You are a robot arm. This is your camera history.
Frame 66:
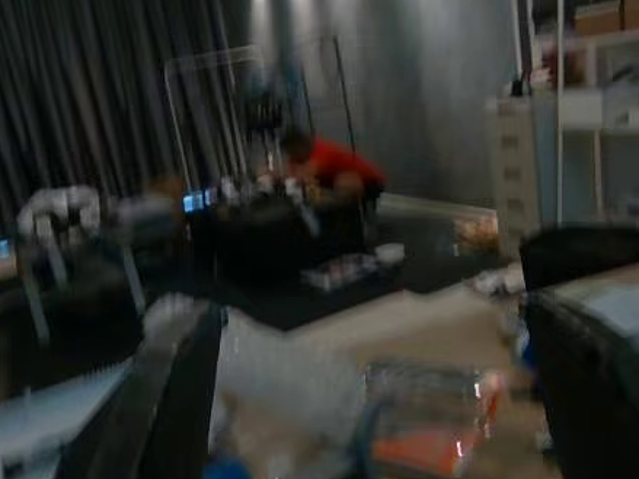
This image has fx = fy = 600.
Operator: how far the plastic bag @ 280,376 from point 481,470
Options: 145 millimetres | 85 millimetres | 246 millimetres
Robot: 145 millimetres
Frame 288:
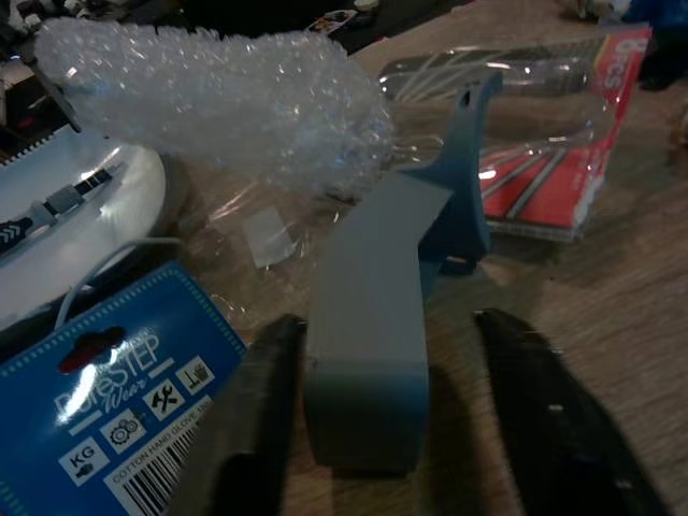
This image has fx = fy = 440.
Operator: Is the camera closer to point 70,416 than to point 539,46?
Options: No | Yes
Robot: Yes
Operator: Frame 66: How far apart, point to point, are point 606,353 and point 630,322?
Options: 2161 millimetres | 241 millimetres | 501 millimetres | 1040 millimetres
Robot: 501 millimetres
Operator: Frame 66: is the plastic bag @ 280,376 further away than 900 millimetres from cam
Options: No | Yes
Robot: No
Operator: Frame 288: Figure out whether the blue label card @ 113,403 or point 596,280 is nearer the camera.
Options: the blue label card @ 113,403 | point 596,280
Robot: the blue label card @ 113,403
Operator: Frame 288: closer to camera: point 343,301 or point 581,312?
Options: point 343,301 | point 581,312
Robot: point 343,301
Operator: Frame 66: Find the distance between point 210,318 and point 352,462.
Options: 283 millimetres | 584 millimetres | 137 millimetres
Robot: 283 millimetres
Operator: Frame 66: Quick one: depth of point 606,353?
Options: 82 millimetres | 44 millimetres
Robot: 82 millimetres
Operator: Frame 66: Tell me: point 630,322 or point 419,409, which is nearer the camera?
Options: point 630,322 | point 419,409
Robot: point 419,409
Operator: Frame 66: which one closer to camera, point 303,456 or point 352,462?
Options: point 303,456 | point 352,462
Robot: point 352,462
